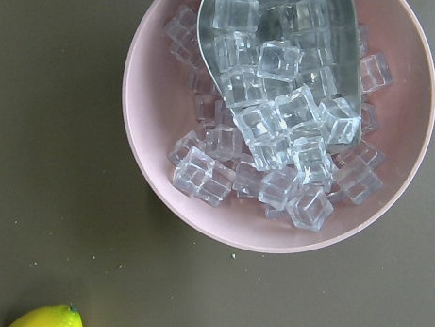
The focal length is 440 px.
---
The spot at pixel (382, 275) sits 383 mm from the camera.
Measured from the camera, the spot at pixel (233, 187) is 317 mm away.
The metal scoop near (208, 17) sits 273 mm from the camera.
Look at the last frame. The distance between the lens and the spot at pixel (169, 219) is 381 mm.
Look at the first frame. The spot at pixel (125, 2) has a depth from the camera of 364 mm.
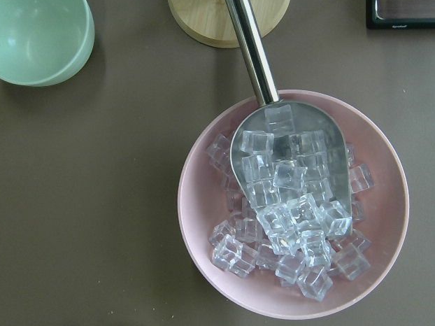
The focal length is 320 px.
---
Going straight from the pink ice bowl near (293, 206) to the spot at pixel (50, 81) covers 285 mm.
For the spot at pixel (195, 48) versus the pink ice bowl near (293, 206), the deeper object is the spot at pixel (195, 48).
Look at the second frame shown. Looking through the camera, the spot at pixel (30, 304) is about 393 mm away.
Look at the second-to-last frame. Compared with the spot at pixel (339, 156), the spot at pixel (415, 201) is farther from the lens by 68 mm.
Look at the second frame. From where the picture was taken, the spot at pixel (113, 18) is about 404 mm away.
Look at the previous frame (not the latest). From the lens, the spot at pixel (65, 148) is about 376 mm away.
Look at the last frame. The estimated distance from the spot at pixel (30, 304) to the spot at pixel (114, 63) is 311 mm.
